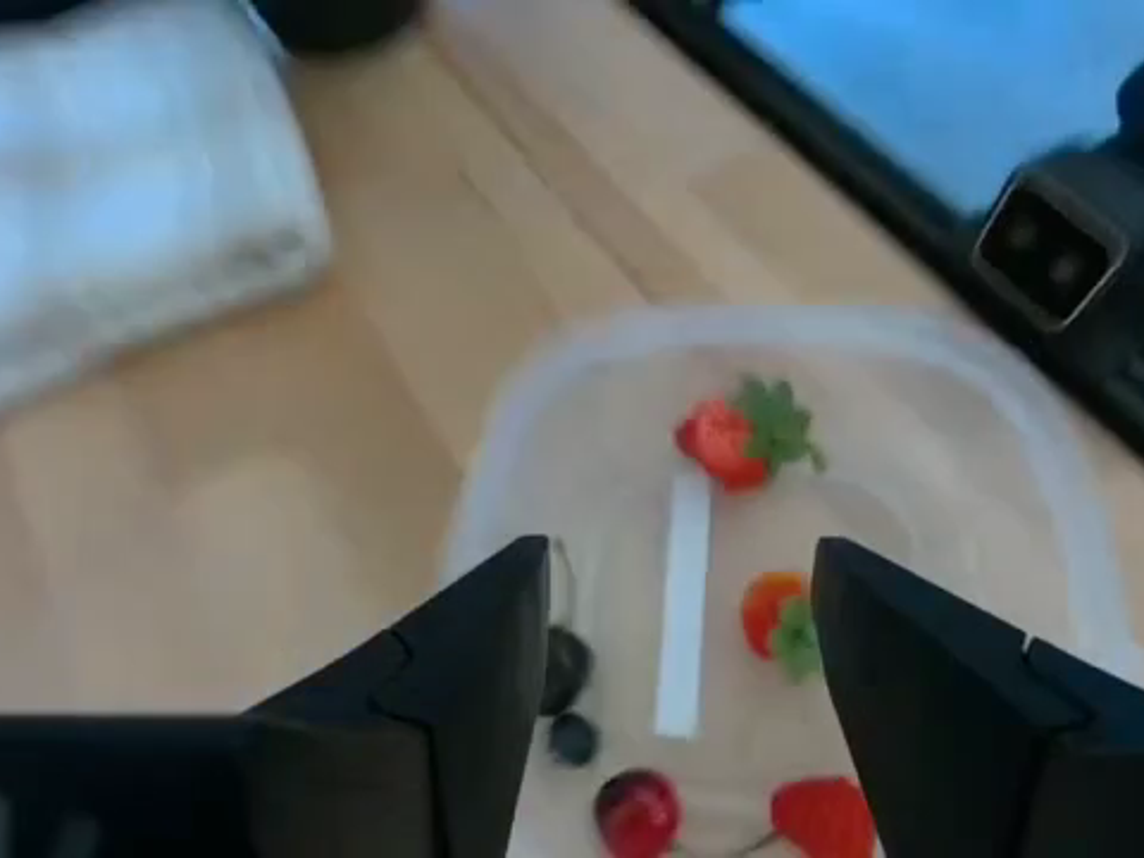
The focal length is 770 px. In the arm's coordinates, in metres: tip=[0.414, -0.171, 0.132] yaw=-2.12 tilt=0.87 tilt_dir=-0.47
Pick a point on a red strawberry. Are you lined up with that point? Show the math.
Red strawberry: pixel (728, 442)
Spot straight below the gripper: (701, 726)
Error right in the image ≈ 0.013 m
Error up in the image ≈ 0.080 m
Image right, in the arm's axes = (cos(yaw), sin(yaw)) = (cos(-2.12), sin(-2.12)) = (-0.522, -0.853)
Image up, in the arm's axes = (-sin(yaw), cos(yaw)) = (0.853, -0.522)
Move = error right · image right + error up · image up = 0.013 · (-0.522, -0.853) + 0.080 · (0.853, -0.522) = (0.061, -0.053) m
New position = tip + move = (0.414, -0.171) + (0.061, -0.053) = (0.475, -0.224) m
Distance to move = √(0.061² + (-0.053)²) = 0.081 m
Lined up (within 0.02 m)? 0.081 ≥ 0.02, so no
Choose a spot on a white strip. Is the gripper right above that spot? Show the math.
White strip: pixel (680, 594)
Spot straight below the gripper: (701, 726)
Error right in the image ≈ -0.003 m
Error up in the image ≈ 0.038 m
Image right, in the arm's axes = (cos(yaw), sin(yaw)) = (cos(-2.12), sin(-2.12)) = (-0.522, -0.853)
Image up, in the arm's axes = (-sin(yaw), cos(yaw)) = (0.853, -0.522)
Move = error right · image right + error up · image up = -0.003 · (-0.522, -0.853) + 0.038 · (0.853, -0.522) = (0.034, -0.017) m
New position = tip + move = (0.414, -0.171) + (0.034, -0.017) = (0.448, -0.188) m
Distance to move = √(0.034² + (-0.017)²) = 0.038 m
Lined up (within 0.02 m)? 0.038 ≥ 0.02, so no
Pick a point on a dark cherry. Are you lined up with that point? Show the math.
Dark cherry: pixel (635, 806)
Spot straight below the gripper: (701, 726)
Error right in the image ≈ -0.018 m
Error up in the image ≈ -0.022 m
Image right, in the arm's axes = (cos(yaw), sin(yaw)) = (cos(-2.12), sin(-2.12)) = (-0.522, -0.853)
Image up, in the arm's axes = (-sin(yaw), cos(yaw)) = (0.853, -0.522)
Move = error right · image right + error up · image up = -0.018 · (-0.522, -0.853) + (-0.022) · (0.853, -0.522) = (-0.009, 0.027) m
New position = tip + move = (0.414, -0.171) + (-0.009, 0.027) = (0.405, -0.144) m
Distance to move = √((-0.009)² + 0.027²) = 0.028 m
Lined up (within 0.02 m)? 0.028 ≥ 0.02, so no
